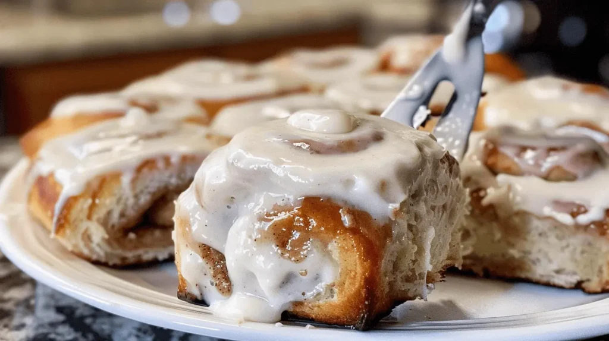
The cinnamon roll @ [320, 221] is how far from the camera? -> Roughly 0.288m
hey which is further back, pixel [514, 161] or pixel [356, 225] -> Pixel [514, 161]
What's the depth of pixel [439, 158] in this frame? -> Roughly 0.306m
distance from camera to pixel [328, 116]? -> Roughly 0.307m
